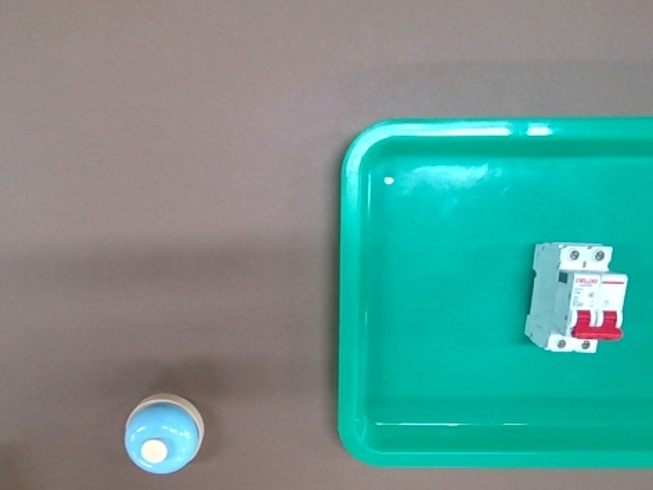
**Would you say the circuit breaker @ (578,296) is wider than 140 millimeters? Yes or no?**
No

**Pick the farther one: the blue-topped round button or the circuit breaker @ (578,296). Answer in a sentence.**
Of the pair the blue-topped round button and the circuit breaker @ (578,296), the one farther out is the blue-topped round button.

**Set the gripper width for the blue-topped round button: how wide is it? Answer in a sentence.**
Side to side, the width of the blue-topped round button is about 61 millimeters.

